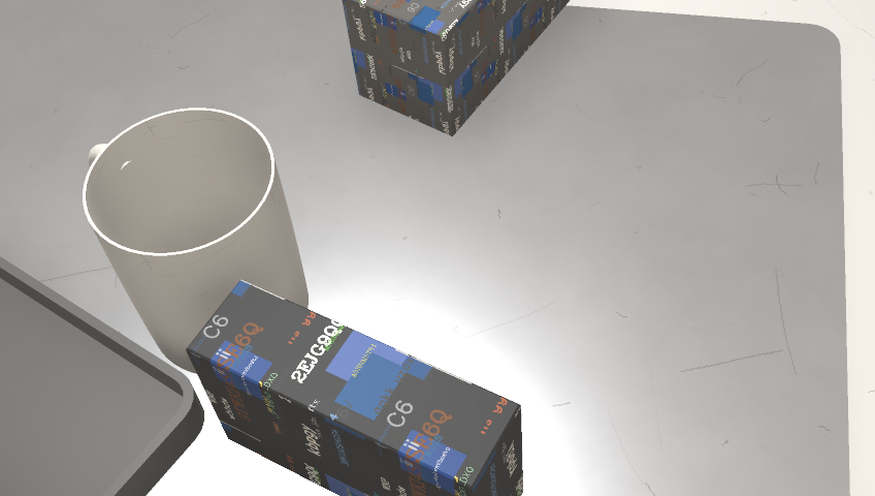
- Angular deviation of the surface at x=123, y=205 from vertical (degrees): 1
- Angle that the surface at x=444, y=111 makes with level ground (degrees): 90
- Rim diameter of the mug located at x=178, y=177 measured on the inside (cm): 8
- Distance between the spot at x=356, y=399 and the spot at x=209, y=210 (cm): 17
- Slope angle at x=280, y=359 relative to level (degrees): 0
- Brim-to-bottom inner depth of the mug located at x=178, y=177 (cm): 9
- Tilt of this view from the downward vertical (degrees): 37
